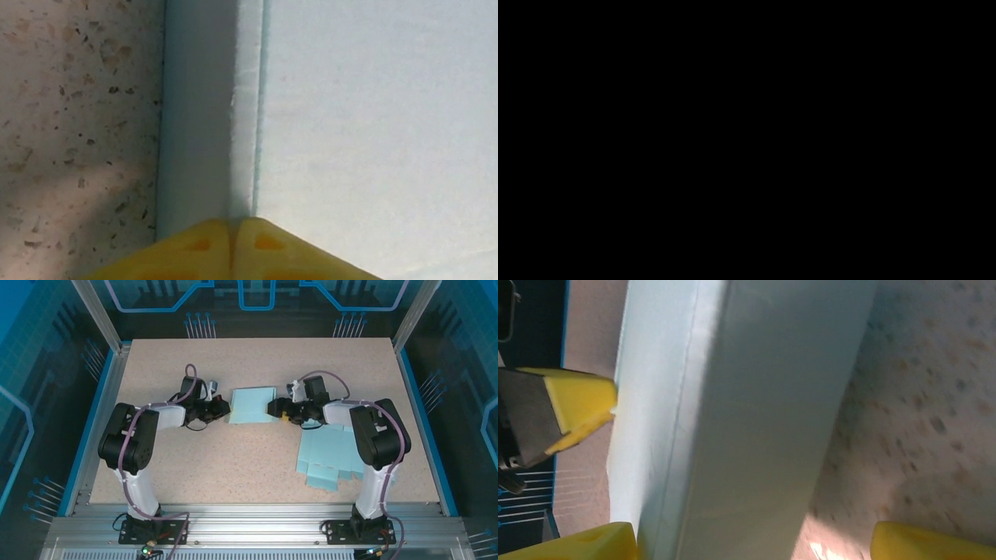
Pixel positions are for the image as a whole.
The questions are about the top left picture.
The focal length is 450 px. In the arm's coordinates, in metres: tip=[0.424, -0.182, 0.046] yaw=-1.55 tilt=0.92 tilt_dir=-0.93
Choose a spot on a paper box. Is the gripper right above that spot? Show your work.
Paper box: at (397, 71)
Going straight down, the gripper lands at: (131, 212)
Offset right in the image ≈ 0.055 m
Offset up in the image ≈ 0.037 m
Image right, in the arm's axes = (cos(yaw), sin(yaw)) = (cos(-1.55), sin(-1.55)) = (0.021, -1.000)
Image up, in the arm's axes = (-sin(yaw), cos(yaw)) = (1.000, 0.021)
Move = offset right × image right + offset up × image up = 0.055 × (0.021, -1.000) + 0.037 × (1.000, 0.021) = (0.038, -0.054) m
Goal = tip + move = (0.424, -0.182) + (0.038, -0.054) = (0.462, -0.236) m
Distance to move = √(0.038² + (-0.054)²) = 0.066 m
Lined up (within 0.02 m)? 0.066 ≥ 0.02, so no
